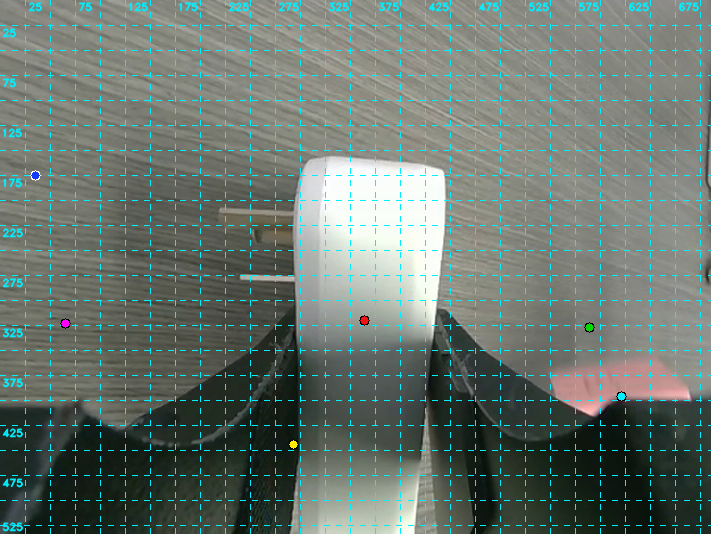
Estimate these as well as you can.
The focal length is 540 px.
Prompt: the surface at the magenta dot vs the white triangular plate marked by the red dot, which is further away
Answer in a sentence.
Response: Between the surface at the magenta dot and the white triangular plate marked by the red dot, the greater distance from the camera belongs to the surface at the magenta dot.

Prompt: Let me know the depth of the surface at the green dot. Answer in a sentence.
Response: The surface at the green dot has a depth from the camera of 15.1 inches.

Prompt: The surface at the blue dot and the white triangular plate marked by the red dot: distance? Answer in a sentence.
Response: Measured point to point, the surface at the blue dot and the white triangular plate marked by the red dot are 4.6 inches apart.

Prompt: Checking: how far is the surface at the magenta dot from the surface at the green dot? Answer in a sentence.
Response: Going straight from the surface at the magenta dot to the surface at the green dot covers 13.3 inches.

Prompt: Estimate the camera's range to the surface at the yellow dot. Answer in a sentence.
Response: From the lens, the surface at the yellow dot is about 4.7 inches away.

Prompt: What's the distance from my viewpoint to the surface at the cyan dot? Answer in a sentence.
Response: Looking through the camera, the surface at the cyan dot is about 10.3 inches away.

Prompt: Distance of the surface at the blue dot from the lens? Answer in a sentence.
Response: The surface at the blue dot appears at a camera distance of 6.5 inches.

